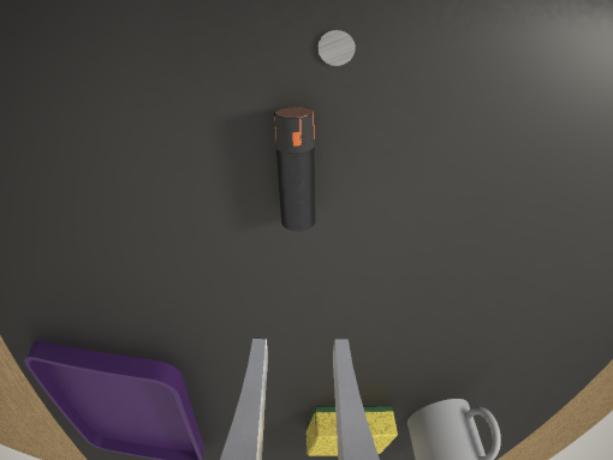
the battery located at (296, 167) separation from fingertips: 103 mm
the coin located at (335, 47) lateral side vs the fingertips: right
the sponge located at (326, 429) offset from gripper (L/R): right: 26 mm
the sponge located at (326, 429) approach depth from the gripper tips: 85 mm
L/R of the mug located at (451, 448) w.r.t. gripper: right
